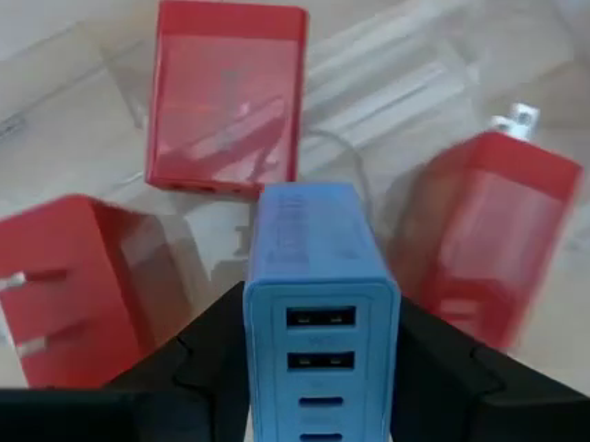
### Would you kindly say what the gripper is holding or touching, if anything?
The gripper is holding a pale-blue charger block with USB ports.

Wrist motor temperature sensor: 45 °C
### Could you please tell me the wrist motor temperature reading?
45 °C

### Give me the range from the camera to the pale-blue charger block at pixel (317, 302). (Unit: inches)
3.0 in.

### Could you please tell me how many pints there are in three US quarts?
There are six US pints in three US quarts.

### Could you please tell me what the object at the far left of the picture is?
A red block with metal prongs

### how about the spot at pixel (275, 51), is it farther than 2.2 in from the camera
Yes.

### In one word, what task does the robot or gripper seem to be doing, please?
Grasping

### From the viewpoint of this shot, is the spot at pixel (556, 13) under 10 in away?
Yes.

